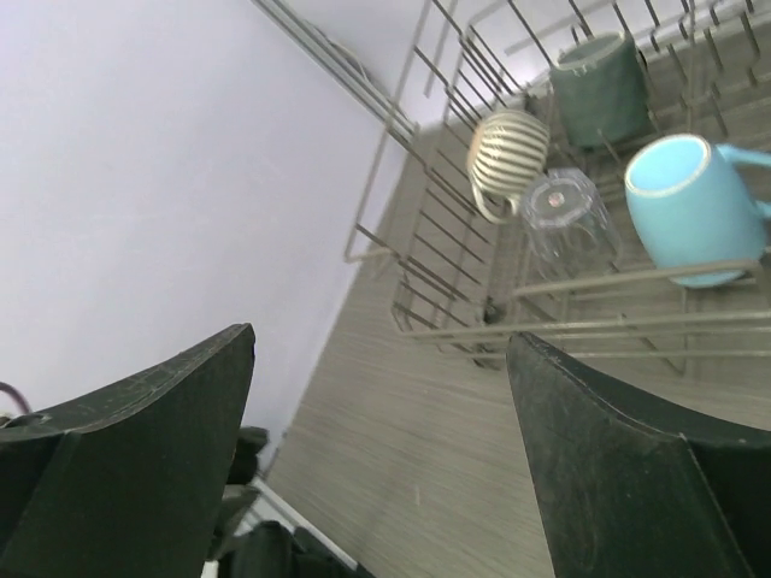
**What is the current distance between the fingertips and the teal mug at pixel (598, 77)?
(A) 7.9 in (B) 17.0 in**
B

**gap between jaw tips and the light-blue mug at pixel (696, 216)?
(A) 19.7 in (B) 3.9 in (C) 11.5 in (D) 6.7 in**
C

